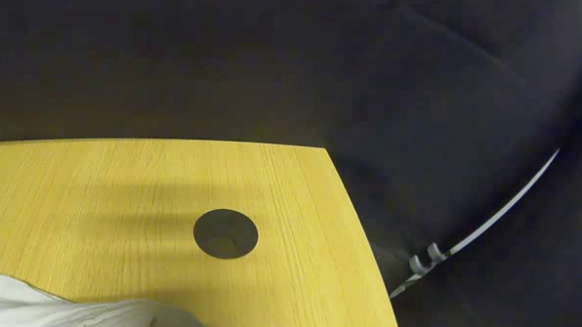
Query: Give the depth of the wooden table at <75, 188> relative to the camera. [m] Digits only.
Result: 0.249
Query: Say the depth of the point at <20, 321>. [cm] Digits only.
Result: 12.0
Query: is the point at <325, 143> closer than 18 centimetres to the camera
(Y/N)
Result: N
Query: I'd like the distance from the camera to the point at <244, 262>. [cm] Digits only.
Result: 24.1
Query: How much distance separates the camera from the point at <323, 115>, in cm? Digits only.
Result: 35.9
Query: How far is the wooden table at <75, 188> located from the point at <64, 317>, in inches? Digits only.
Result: 6.1
